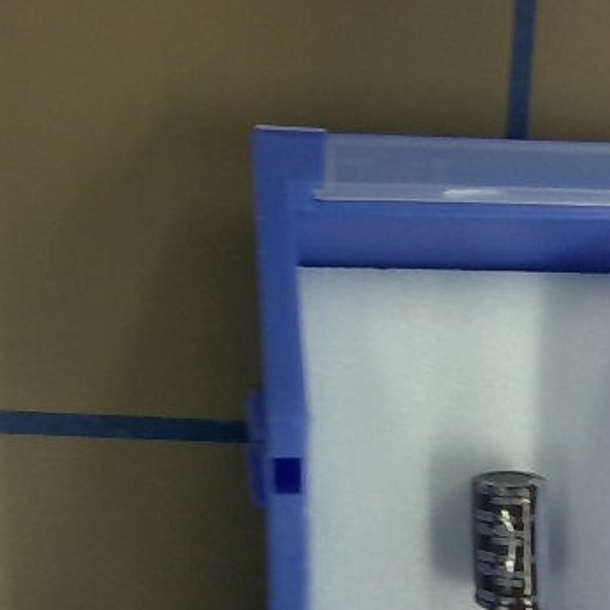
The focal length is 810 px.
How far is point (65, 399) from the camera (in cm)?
34.8
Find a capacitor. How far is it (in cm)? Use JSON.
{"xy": [508, 545], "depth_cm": 32.6}
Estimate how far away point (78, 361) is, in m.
0.347
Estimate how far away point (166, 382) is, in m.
0.352
